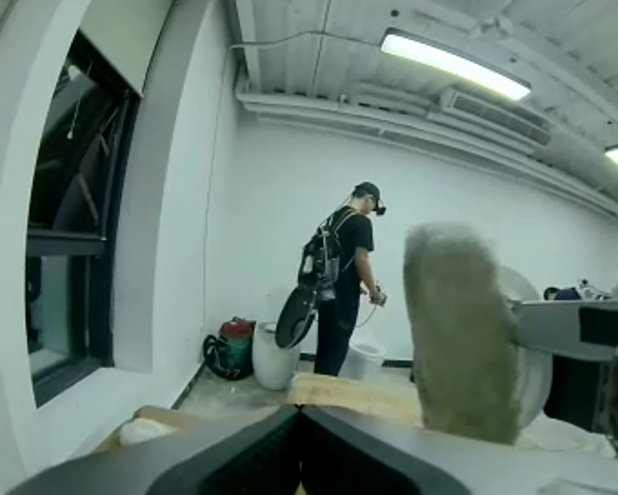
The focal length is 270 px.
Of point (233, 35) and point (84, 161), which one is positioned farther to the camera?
point (233, 35)

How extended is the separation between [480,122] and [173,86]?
2.646 m

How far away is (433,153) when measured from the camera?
9.490 feet

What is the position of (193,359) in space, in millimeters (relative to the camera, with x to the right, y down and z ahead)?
(-901, 858, 1922)

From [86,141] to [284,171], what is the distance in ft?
6.066

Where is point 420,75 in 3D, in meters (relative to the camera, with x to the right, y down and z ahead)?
(1.019, -1.600, 2.259)

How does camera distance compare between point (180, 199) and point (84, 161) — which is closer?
point (84, 161)

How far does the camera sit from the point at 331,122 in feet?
9.123

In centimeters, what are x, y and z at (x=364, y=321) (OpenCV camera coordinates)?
(58.8, 77.1, 278.6)

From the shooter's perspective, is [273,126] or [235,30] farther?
[273,126]

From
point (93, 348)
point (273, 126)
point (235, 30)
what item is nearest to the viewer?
point (93, 348)

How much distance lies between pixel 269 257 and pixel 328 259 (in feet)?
3.753

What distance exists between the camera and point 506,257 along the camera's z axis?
3.017 m

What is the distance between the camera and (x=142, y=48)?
111.5 cm

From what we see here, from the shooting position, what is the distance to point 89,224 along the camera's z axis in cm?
114.0

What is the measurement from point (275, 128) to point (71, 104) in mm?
2049

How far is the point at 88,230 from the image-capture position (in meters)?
1.137

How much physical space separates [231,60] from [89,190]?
5.320ft

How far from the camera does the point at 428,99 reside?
253.5 centimetres

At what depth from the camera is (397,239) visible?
2.859 meters

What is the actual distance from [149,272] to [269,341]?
48.35 inches

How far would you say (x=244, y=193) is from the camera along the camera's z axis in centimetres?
269.0

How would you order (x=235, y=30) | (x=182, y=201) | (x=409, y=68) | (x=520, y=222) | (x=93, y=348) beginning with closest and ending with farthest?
(x=93, y=348)
(x=182, y=201)
(x=235, y=30)
(x=409, y=68)
(x=520, y=222)
